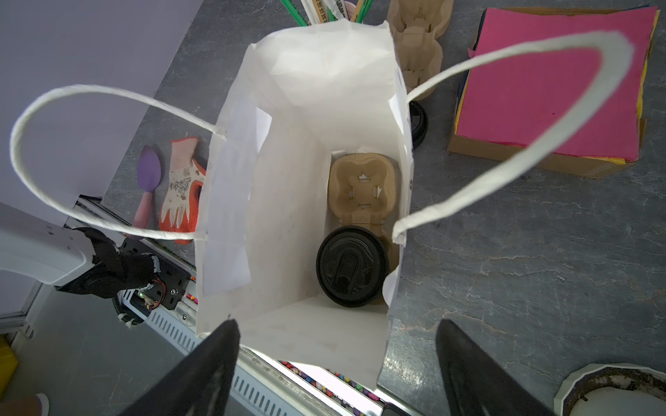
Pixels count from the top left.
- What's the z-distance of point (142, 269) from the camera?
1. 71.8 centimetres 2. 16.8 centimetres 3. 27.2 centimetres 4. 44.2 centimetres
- 4.
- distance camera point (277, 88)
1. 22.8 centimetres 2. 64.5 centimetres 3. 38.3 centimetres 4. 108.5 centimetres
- 1.
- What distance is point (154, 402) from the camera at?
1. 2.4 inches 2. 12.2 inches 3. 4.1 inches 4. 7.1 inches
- 1.
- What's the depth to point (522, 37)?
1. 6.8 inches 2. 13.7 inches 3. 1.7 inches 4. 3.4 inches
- 2.
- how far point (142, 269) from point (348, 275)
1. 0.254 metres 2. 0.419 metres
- 2.
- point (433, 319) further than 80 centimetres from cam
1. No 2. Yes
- 1.
